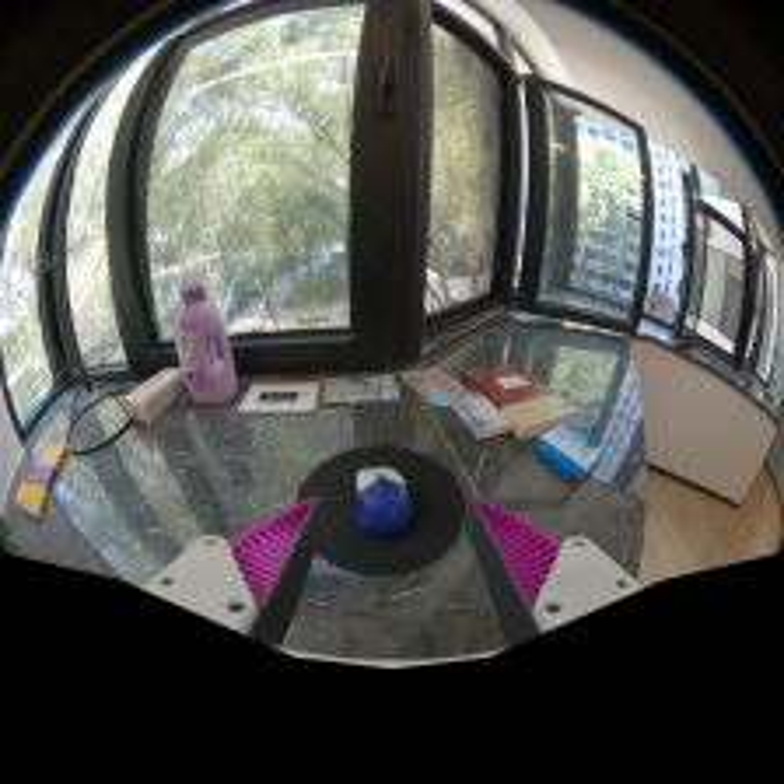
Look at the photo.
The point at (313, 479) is 0.0 inches above the work surface.
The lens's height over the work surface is 12.6 inches.
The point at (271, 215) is 14.1 inches above the work surface.
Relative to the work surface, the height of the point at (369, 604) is 0.0 inches.
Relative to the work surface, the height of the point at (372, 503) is 1.5 inches.
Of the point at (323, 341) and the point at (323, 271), the point at (323, 341) is lower.
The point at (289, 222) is 13.3 inches above the work surface.
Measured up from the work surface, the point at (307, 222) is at 13.2 inches.
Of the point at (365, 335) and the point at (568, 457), the point at (568, 457) is lower.
